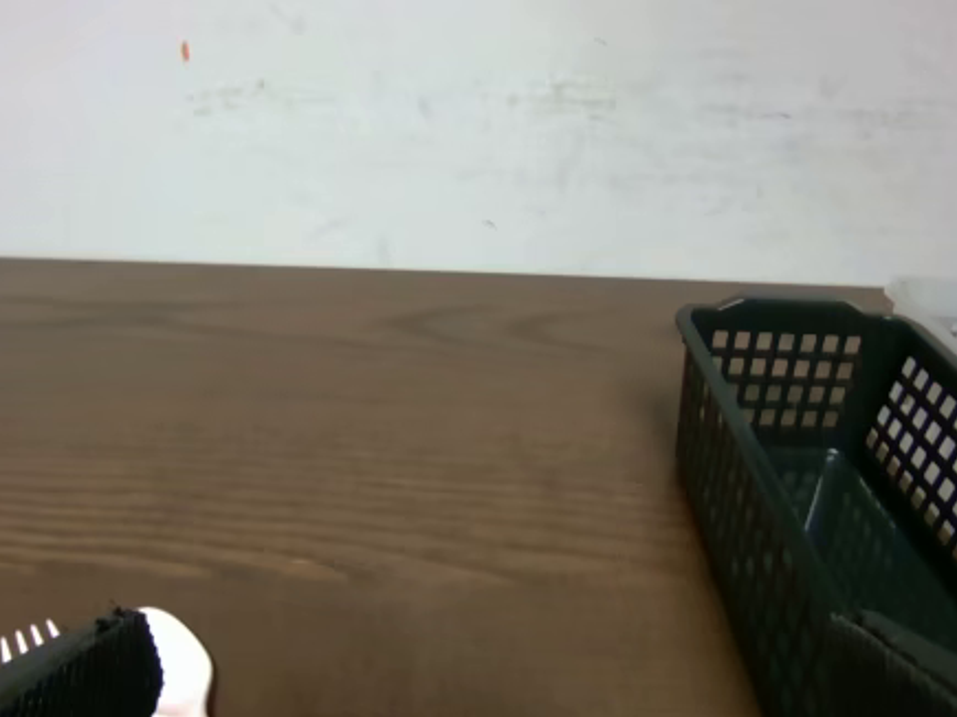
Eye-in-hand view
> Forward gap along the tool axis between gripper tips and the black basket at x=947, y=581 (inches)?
7.2 in or so.
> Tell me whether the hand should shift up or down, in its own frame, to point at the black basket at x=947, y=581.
To aim directly at the black basket at x=947, y=581, the end effector must shift, in its own frame, down.
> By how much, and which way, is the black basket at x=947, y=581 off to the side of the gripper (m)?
Roughly 0.212 m right for the black basket at x=947, y=581.
